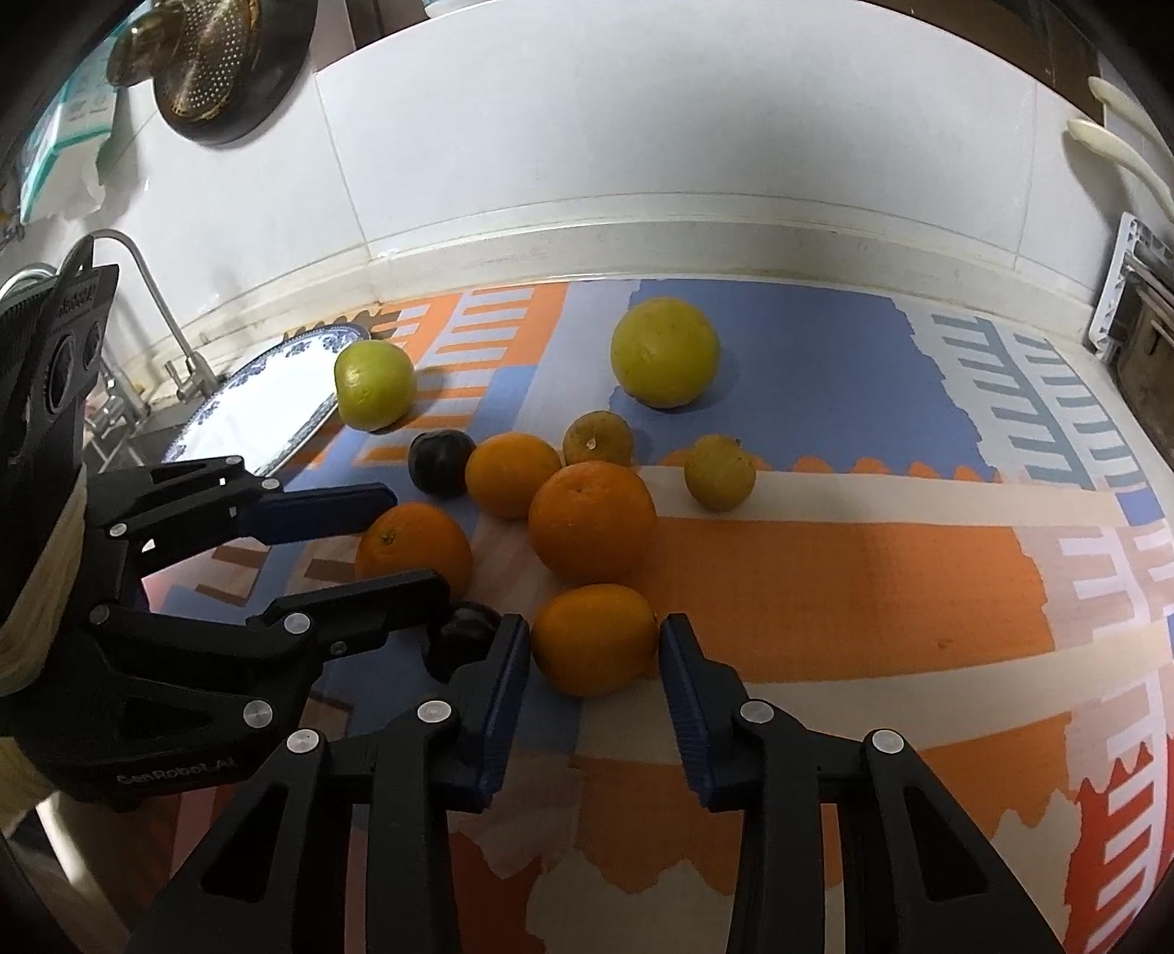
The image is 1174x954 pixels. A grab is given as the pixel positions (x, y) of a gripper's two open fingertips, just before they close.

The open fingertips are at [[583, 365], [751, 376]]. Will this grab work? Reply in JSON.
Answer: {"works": true}

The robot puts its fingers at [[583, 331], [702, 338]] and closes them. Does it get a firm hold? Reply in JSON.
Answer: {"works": false, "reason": "slips"}

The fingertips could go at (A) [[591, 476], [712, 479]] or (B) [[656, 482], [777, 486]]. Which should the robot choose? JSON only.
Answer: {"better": "B", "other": "finger_hits_object"}

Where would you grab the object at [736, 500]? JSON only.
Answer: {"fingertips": [[657, 478], [779, 495]]}

